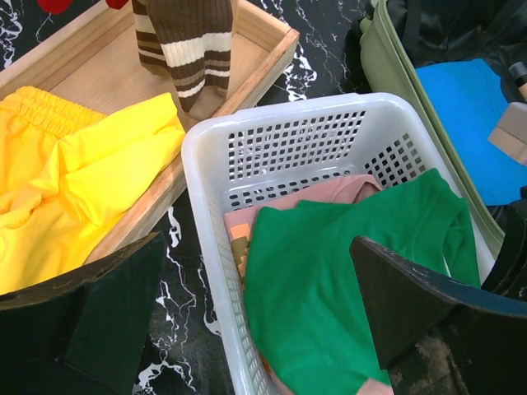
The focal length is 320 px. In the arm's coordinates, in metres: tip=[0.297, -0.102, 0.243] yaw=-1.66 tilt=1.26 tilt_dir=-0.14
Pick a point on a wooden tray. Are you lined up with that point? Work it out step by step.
Wooden tray: at (72, 65)
Spot straight below the gripper: (235, 287)
Gap right in the picture ~ -0.223 m
Gap up in the picture ~ 0.283 m
Picture right, in the arm's axes = (cos(yaw), sin(yaw)) = (cos(-1.66), sin(-1.66)) = (-0.089, -0.996)
Picture up, in the arm's axes = (-sin(yaw), cos(yaw)) = (0.996, -0.089)
Move = gap right * picture right + gap up * picture up = -0.223 * (-0.089, -0.996) + 0.283 * (0.996, -0.089) = (0.302, 0.197) m
Goal = tip + move = (0.297, -0.102) + (0.302, 0.197) = (0.599, 0.095) m
Length of the move = sqrt(0.302**2 + 0.197**2) = 0.361 m
Lined up (within 0.02 m)? 0.361 >= 0.02, so no
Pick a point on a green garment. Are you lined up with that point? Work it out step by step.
Green garment: at (306, 314)
Spot straight below the gripper: (235, 287)
Gap right in the picture ~ 0.063 m
Gap up in the picture ~ -0.023 m
Picture right, in the arm's axes = (cos(yaw), sin(yaw)) = (cos(-1.66), sin(-1.66)) = (-0.089, -0.996)
Picture up, in the arm's axes = (-sin(yaw), cos(yaw)) = (0.996, -0.089)
Move = gap right * picture right + gap up * picture up = 0.063 * (-0.089, -0.996) + (-0.023) * (0.996, -0.089) = (-0.029, -0.061) m
Goal = tip + move = (0.297, -0.102) + (-0.029, -0.061) = (0.268, -0.163) m
Length of the move = sqrt((-0.029)**2 + (-0.061)**2) = 0.068 m
Lined up (within 0.02 m)? 0.068 >= 0.02, so no
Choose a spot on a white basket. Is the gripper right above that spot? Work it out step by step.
White basket: at (255, 155)
Spot straight below the gripper: (235, 287)
Gap right in the picture ~ 0.019 m
Gap up in the picture ~ 0.150 m
Picture right, in the arm's axes = (cos(yaw), sin(yaw)) = (cos(-1.66), sin(-1.66)) = (-0.089, -0.996)
Picture up, in the arm's axes = (-sin(yaw), cos(yaw)) = (0.996, -0.089)
Move = gap right * picture right + gap up * picture up = 0.019 * (-0.089, -0.996) + 0.150 * (0.996, -0.089) = (0.148, -0.032) m
Goal = tip + move = (0.297, -0.102) + (0.148, -0.032) = (0.445, -0.134) m
Length of the move = sqrt(0.148**2 + (-0.032)**2) = 0.151 m
Lined up (within 0.02 m)? 0.151 >= 0.02, so no
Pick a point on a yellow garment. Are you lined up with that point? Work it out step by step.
Yellow garment: at (77, 166)
Spot straight below the gripper: (235, 287)
Gap right in the picture ~ -0.157 m
Gap up in the picture ~ 0.108 m
Picture right, in the arm's axes = (cos(yaw), sin(yaw)) = (cos(-1.66), sin(-1.66)) = (-0.089, -0.996)
Picture up, in the arm's axes = (-sin(yaw), cos(yaw)) = (0.996, -0.089)
Move = gap right * picture right + gap up * picture up = -0.157 * (-0.089, -0.996) + 0.108 * (0.996, -0.089) = (0.122, 0.147) m
Goal = tip + move = (0.297, -0.102) + (0.122, 0.147) = (0.419, 0.045) m
Length of the move = sqrt(0.122**2 + 0.147**2) = 0.191 m
Lined up (within 0.02 m)? 0.191 >= 0.02, so no
